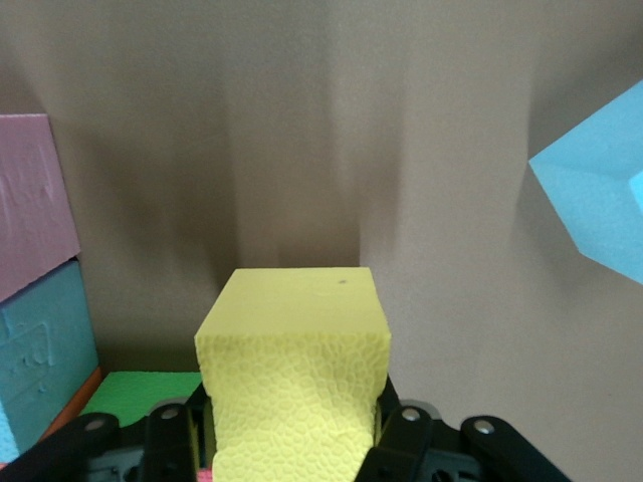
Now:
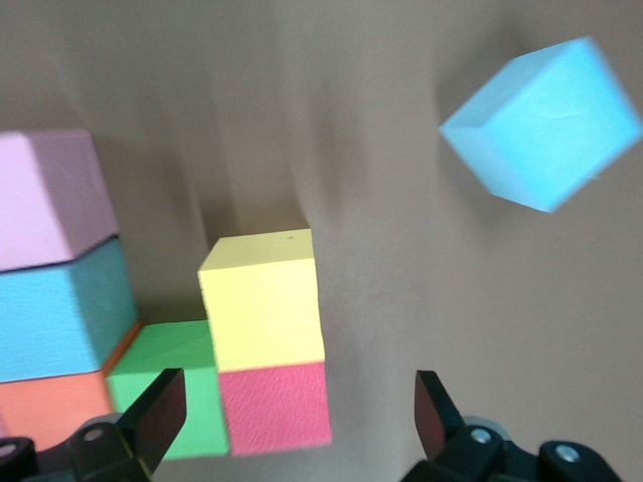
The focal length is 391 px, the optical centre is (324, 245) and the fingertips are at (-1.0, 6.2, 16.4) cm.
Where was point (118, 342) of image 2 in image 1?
[63, 406]
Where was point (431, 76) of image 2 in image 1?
[530, 87]
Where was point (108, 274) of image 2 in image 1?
[55, 315]
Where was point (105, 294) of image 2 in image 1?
[49, 344]
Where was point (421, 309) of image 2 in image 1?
[464, 386]
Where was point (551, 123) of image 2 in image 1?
out of view
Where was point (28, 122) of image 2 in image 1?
out of view
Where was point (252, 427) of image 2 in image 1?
out of view
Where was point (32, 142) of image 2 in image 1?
out of view
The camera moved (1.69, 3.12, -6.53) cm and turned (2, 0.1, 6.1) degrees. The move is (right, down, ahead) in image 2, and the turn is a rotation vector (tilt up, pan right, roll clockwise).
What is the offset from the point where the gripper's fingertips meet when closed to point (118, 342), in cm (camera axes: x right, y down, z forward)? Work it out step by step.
In image 1: (63, 406)
Lens distortion: small
With the camera's turn undone = (63, 406) rotated by (-2, -0.1, -6.1) degrees = (77, 450)
Parallax in y = 450 - 342 = 108 px
Pixels from centre = 450 - 245 = 205 px
Depth = (focal length × move down - pixels from centre × move ahead) / parallax = (391 × 3.12 - 205 × (-6.53)) / 108 = (1219.92 - (-1338.65)) / 108 = 2558.57 / 108 = 23.7 cm
Right of the camera ≈ -12.7 cm
Down from the camera ≈ 6.0 cm
From the fingertips = (right, down, depth) - fingertips = (-12.7, 6.0, 23.7) - (-1.0, 6.2, 16.4) = (-11.7, -0.2, 7.3) cm
Between the fingers? no
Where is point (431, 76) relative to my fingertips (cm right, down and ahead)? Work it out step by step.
In image 1: (530, 87)
Lens distortion: small
With the camera's turn undone = (530, 87) rotated by (-2, -0.1, -6.1) degrees = (509, 82)
Parallax in x = 509 - 431 = 78 px
Pixels from centre = 509 - 324 = 185 px
Depth = (focal length × move right - pixels from centre × move ahead) / parallax = (391 × 1.69 - 185 × (-6.53)) / 78 = (660.79 - (-1208.05)) / 78 = 1868.84 / 78 = 24.0 cm
Right of the camera = (x - centre x) × depth / focal length = (431 - 324) × 24.0 / 391 = 6.6 cm
Down from the camera = (y - centre y) × depth / focal length = (76 - 245) × 24.0 / 391 = -10.4 cm
From the fingertips = (right, down, depth) - fingertips = (6.6, -10.4, 24.0) - (-1.0, 6.2, 16.4) = (7.6, -16.6, 7.6) cm
Between the fingers? no
